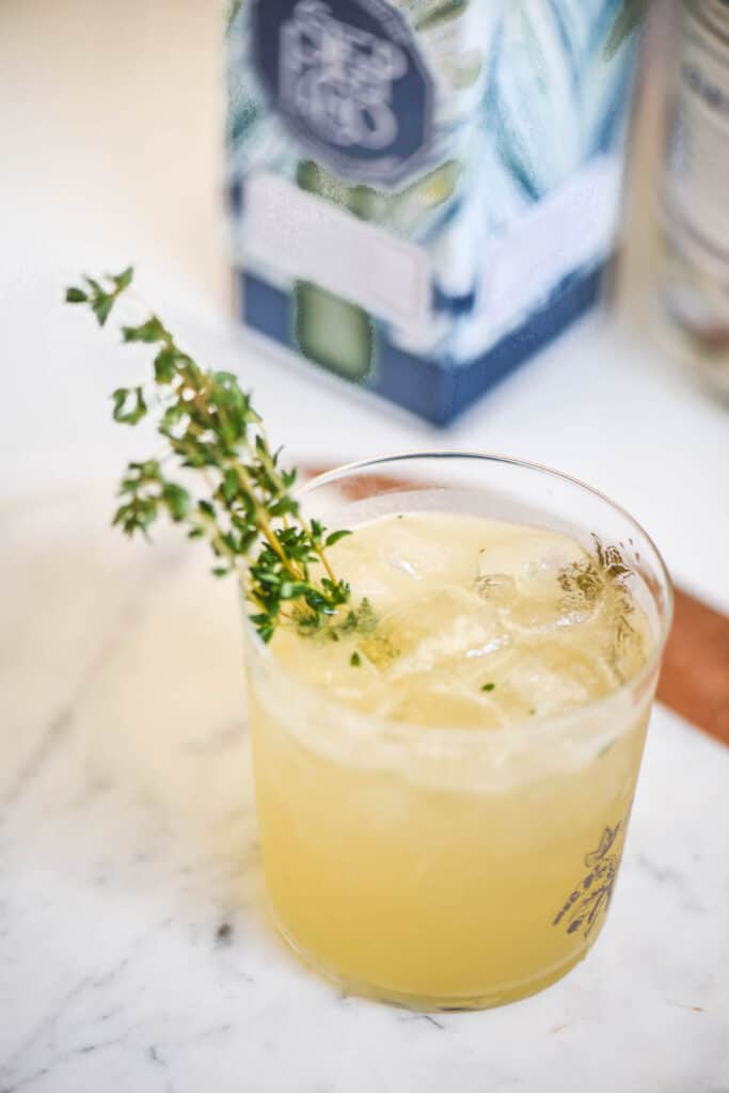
Tell me how far into the scene the glass base sits, measured from the camera. [centimetres] Return JSON. Answer: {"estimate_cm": 47.9}
Tell me how far into the scene the glass rim sits, measured from the camera. [centimetres] Return JSON. Answer: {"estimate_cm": 45.1}
Tell me how far into the scene the clear glass tumbler sits, measured from the camera. [centimetres] Return JSON. Answer: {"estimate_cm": 44.1}
Tell me how far into the scene the fresh herb garnish located at (226, 480) sits, measured from the camera. [centimetres] Return JSON. Answer: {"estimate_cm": 44.4}
